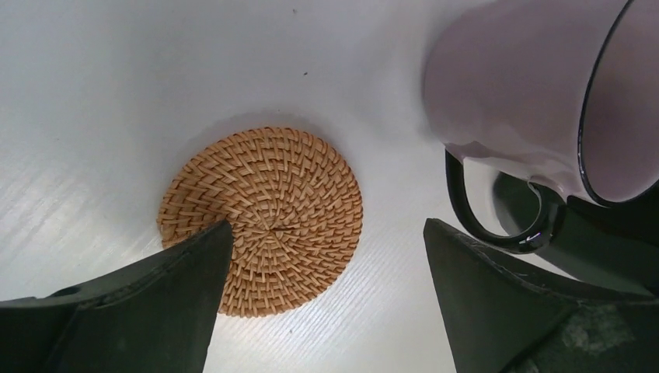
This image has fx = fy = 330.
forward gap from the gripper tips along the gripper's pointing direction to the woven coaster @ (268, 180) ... 0.8 inches
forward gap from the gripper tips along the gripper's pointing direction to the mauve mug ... 0.8 inches
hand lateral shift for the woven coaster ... 1.1 inches to the left
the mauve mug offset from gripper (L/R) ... 2.9 inches to the right
